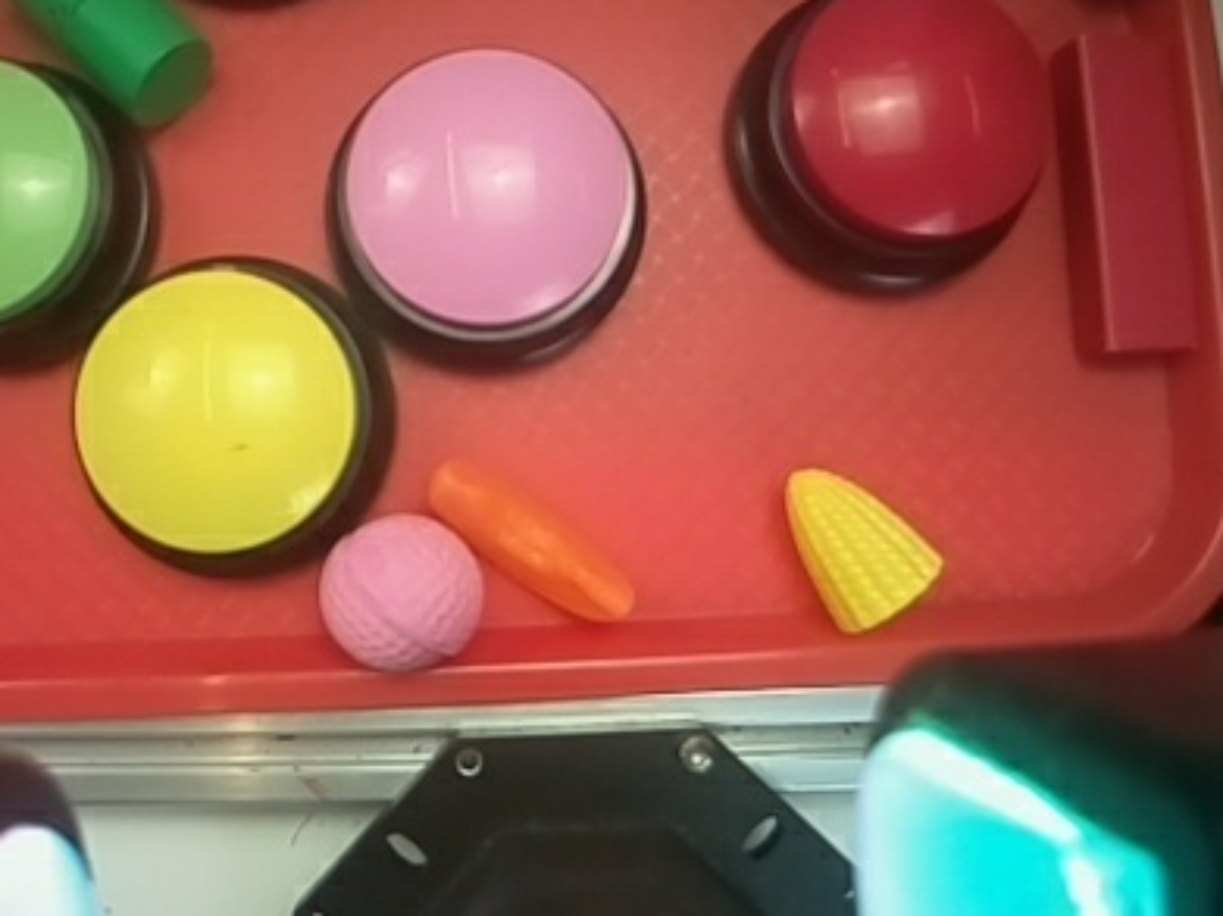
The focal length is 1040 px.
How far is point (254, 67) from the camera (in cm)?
28.6
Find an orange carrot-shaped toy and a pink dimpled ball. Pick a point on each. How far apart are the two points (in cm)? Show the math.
Orange carrot-shaped toy: pixel (536, 542), depth ~ 26.6 cm
Pink dimpled ball: pixel (401, 595), depth ~ 25.0 cm
Gap across the image ~ 3.5 cm
Depth gap = 26.6 - 25.0 = 1.6 cm
Distance = sqrt(gap across the image**2 + depth gap**2) = sqrt(3.5**2 + 1.6**2) = 3.8 cm
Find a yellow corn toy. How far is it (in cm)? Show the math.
Location: (861, 548)
Edge pixels: (786, 488), (905, 608)
Span in the image = sqrt((905 - 786)**2 + (608 - 488)**2) = 169 px
Real span ~ 4.4 cm
Depth = focal length * real span / span in the image = 1040 * 4.4 / 169 = 27.1 cm
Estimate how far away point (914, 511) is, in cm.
28.6
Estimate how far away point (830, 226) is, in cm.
26.9
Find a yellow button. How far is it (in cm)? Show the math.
Location: (220, 407)
Edge pixels: (136, 296), (318, 538)
Span in the image = sqrt((318 - 136)**2 + (538 - 296)**2) = 303 px
Real span ~ 7.4 cm
Depth = focal length * real span / span in the image = 1040 * 7.4 / 303 = 25.4 cm
